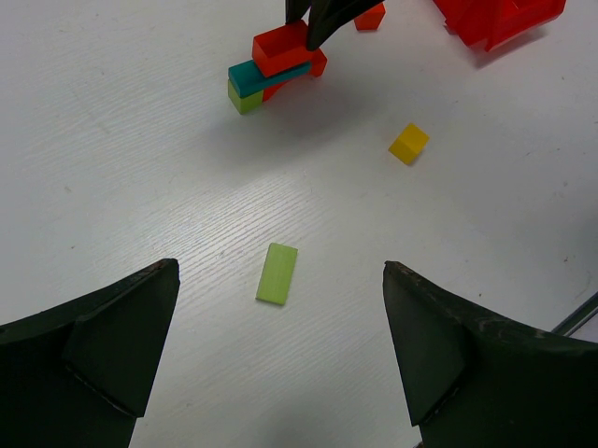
vertically in the picture, does the yellow cube at (412, 140) go down or up to reach the lime green block at (275, 282)?
=> Down.
Please state how far the teal bar at (246, 77) has to travel left/right, up/down and forward/back, in directions relative to the camera, to get to the yellow cube at (412, 140).
=> Right: 15.8cm / down: 5.1cm / forward: 2.5cm.
What should the robot do to move the red block at (278, 49) to where the teal bar at (246, 77) is? Give the distances along the camera's left/right, up/down and forward/back.
=> Left: 3.0cm / down: 1.7cm / forward: 1.8cm.
If the robot picked up the yellow cube at (412, 140), which horizontal direction would it need to carry it to reach the lime green block at (275, 282)?
=> Left.
In the robot's view, is the lime green block at (275, 282) wider than 5cm? Return a boolean.
=> False
Can you tell me if the yellow cube at (412, 140) is too wide for a gripper that opens to 2.3cm? Return a boolean.
=> True
